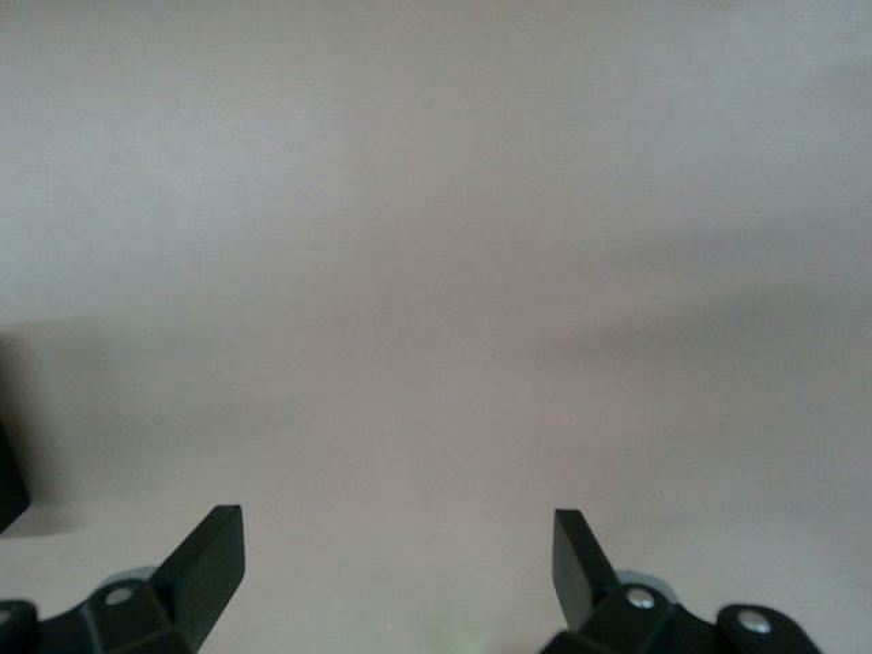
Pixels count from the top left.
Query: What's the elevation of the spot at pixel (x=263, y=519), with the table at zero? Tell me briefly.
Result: Its height is 0 mm.
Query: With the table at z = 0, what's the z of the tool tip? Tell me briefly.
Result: The drop is 387 mm.
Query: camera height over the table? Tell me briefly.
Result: It's 529 mm up.
